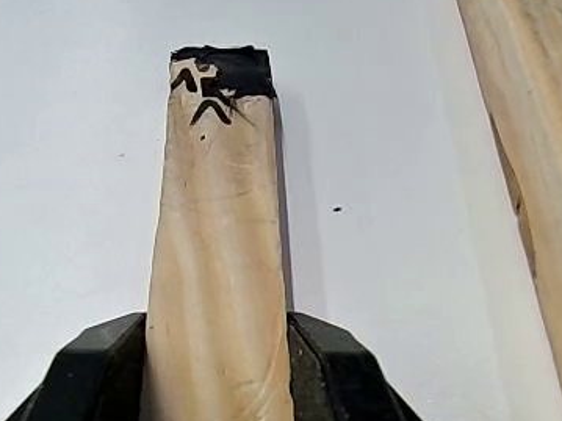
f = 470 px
<question>How far away does the crossbar at <216, 191> sit from the point where this was shot? Tell me briefly.</question>
<answer>About 10.6 centimetres.</answer>
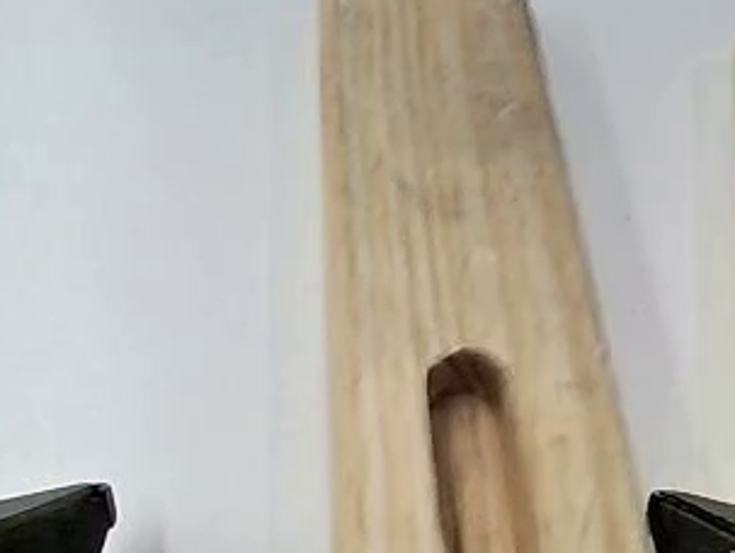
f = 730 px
<question>How far away does the slotted leg at <471, 542> sit from the point where this was shot? Tell me briefly.</question>
<answer>About 9.2 centimetres.</answer>
